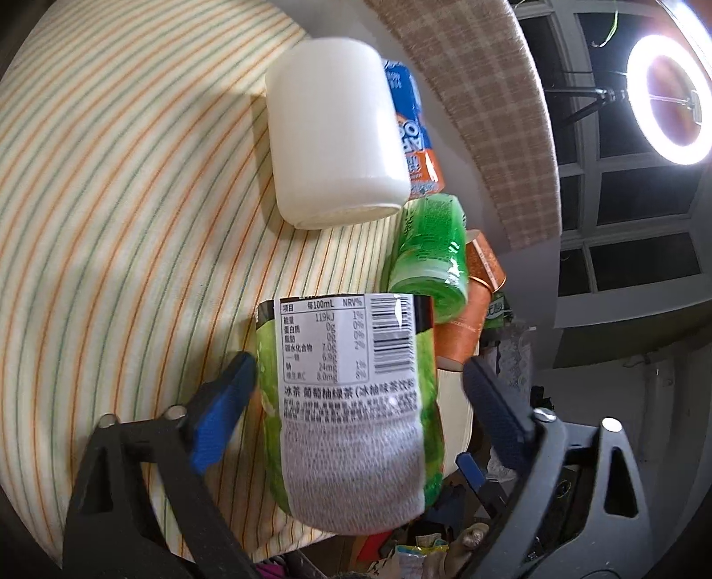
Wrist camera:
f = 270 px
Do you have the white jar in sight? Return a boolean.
True
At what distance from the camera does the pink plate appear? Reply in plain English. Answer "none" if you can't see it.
none
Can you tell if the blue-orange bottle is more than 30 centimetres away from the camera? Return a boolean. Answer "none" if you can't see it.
False
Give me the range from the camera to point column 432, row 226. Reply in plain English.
Around 22.7 centimetres.
